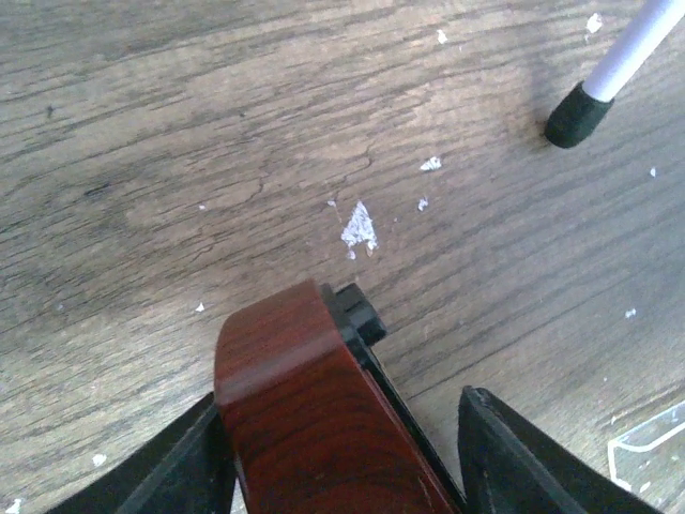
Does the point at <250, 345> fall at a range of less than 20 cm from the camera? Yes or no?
yes
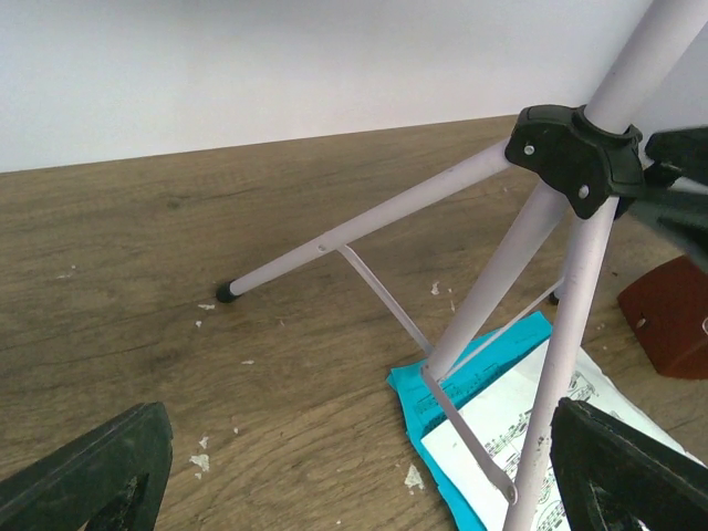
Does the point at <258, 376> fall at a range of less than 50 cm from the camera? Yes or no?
yes
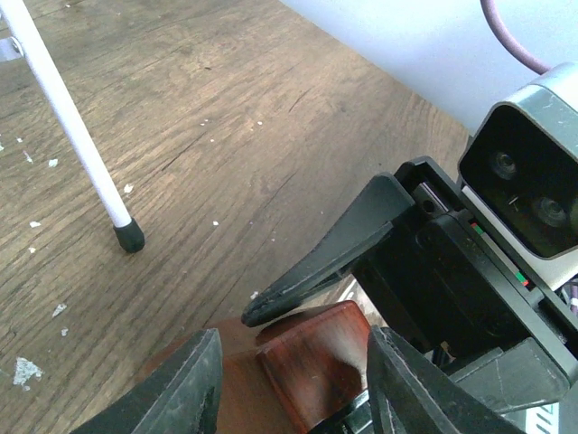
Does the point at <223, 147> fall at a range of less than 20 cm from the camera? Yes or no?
no
